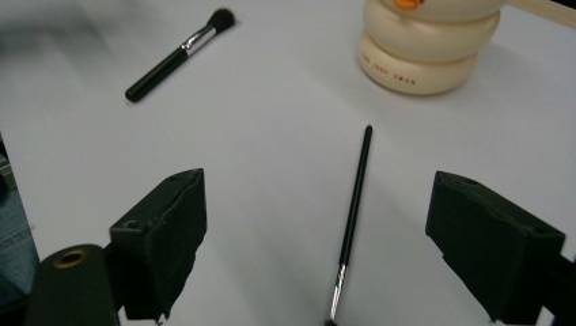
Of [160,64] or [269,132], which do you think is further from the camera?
[160,64]

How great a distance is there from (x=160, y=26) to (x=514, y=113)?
0.352 m

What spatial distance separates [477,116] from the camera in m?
0.228

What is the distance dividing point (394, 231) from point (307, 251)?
2.15 inches

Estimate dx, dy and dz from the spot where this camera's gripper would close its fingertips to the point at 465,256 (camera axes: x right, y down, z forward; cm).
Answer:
(4.1, 1.8, -3.0)

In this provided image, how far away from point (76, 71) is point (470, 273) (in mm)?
352

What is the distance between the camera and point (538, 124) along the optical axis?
0.724 ft

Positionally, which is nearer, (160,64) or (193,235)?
(193,235)

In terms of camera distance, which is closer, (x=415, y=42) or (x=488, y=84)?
(x=415, y=42)

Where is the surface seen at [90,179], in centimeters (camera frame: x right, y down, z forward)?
(-14.3, 1.2, 21.3)

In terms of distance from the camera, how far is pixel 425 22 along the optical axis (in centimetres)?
19.7

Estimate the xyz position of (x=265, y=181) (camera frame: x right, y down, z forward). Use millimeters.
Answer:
(-15, 12, 205)

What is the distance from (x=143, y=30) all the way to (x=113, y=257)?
13.09 inches

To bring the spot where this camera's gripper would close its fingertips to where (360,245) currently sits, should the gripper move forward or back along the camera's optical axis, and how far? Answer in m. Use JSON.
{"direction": "forward", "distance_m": 0.063}

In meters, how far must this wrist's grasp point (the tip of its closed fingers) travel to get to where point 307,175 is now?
0.093

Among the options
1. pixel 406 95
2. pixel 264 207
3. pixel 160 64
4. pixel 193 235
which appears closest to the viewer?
pixel 193 235

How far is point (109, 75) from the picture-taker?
0.925 feet

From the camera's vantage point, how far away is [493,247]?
7.2 cm

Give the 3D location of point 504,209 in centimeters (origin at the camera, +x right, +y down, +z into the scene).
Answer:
(5.4, 1.1, 7.3)

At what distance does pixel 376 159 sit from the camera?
210mm

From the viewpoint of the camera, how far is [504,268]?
0.227ft

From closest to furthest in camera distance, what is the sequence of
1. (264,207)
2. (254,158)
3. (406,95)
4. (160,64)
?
(264,207) < (254,158) < (406,95) < (160,64)

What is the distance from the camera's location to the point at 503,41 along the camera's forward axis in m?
0.285

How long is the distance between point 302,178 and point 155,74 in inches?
6.77

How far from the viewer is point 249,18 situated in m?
0.329

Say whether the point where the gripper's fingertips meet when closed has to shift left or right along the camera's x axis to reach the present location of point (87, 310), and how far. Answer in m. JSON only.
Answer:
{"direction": "left", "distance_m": 0.042}

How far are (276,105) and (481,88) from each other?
0.173m
